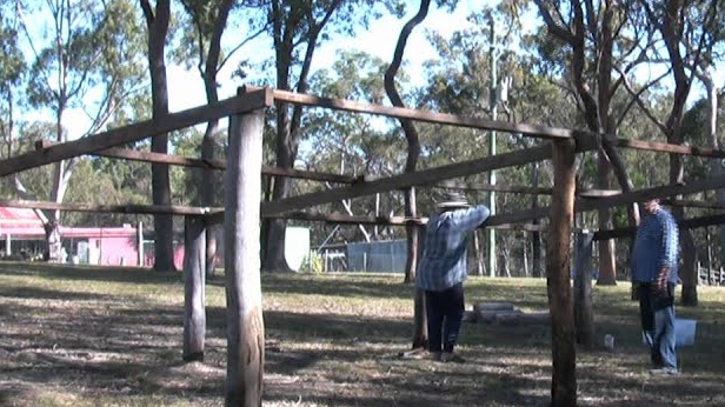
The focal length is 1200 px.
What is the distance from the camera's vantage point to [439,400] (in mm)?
9257

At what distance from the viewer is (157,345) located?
12.4 m

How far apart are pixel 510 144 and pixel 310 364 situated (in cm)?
3268

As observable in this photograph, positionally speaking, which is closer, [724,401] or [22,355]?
[724,401]

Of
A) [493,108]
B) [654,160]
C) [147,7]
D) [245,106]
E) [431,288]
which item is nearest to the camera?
[245,106]

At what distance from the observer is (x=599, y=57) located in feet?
78.0

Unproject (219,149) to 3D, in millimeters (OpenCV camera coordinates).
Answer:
(-4231, -1582, 36203)

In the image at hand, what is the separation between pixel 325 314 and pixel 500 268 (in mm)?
62426

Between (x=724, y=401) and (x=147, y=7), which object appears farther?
(x=147, y=7)

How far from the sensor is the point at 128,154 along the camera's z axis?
29.4 ft

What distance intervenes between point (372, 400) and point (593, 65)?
18.1 metres

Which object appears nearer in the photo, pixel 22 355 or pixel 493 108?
pixel 22 355

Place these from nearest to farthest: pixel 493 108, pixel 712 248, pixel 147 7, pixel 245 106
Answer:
pixel 245 106 < pixel 147 7 < pixel 493 108 < pixel 712 248

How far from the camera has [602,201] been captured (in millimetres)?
10756

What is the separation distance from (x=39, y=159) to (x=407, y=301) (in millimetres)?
10507

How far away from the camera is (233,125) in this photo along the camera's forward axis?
7075 millimetres

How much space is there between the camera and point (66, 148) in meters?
8.21

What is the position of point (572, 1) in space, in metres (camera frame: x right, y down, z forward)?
(4.10, -3.93, 23.32)

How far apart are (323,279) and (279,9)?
8008 millimetres

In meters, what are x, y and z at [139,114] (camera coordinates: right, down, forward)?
(-8.51, -3.39, 46.90)

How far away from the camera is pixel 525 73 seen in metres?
37.2

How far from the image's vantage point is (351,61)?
165 ft

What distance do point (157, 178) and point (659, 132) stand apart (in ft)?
70.5
